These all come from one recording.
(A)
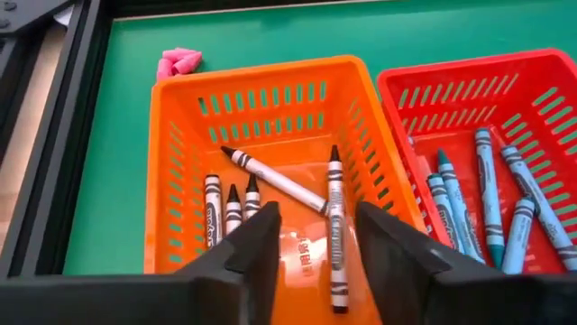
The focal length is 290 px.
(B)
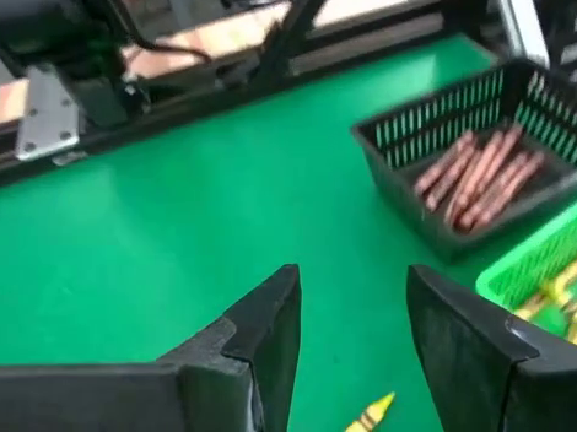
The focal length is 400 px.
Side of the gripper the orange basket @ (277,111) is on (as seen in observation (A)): left
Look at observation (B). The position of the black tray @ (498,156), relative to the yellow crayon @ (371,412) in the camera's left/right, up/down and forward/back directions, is 10.7 cm right, 14.9 cm up and 8.7 cm forward.
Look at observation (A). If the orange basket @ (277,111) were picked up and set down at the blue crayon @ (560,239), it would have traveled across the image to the right.
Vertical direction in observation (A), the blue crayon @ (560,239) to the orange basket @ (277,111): up.
